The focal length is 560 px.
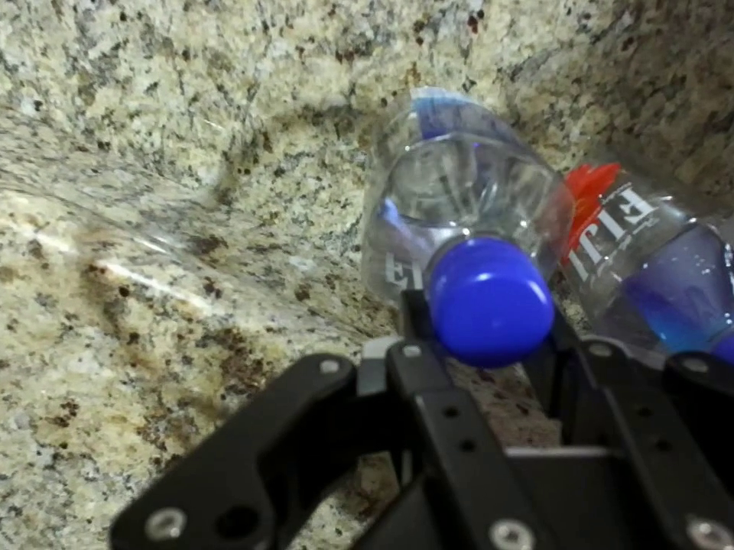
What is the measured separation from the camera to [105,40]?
0.292m

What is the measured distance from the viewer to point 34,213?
0.714ft

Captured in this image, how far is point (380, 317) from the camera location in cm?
28.2

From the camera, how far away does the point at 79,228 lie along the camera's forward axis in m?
0.221

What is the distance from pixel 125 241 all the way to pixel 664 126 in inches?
10.39

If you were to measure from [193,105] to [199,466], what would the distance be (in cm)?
25.1

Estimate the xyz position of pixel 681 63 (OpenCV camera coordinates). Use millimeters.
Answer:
(155, -104, 273)

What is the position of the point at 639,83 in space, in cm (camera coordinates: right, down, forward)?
(13.6, -9.6, 27.8)

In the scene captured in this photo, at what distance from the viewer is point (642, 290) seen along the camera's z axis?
0.186m

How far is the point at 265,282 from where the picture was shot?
26.6cm

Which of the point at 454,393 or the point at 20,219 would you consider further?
the point at 20,219

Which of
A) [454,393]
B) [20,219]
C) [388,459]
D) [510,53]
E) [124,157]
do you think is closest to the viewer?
[454,393]

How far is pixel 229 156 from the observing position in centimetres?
31.1

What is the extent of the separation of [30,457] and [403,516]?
244 millimetres

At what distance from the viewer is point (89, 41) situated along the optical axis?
293 mm

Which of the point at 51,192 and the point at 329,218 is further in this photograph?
the point at 329,218

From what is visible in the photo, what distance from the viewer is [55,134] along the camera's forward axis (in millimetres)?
306

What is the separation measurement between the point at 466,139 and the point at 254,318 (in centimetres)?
10.8

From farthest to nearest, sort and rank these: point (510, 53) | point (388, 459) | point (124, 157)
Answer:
point (124, 157) > point (510, 53) > point (388, 459)

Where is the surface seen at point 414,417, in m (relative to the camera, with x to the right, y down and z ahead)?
(0.008, 0.025, 0.098)

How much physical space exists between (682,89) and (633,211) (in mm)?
115

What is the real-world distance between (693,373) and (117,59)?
298 mm

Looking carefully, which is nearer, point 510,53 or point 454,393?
point 454,393
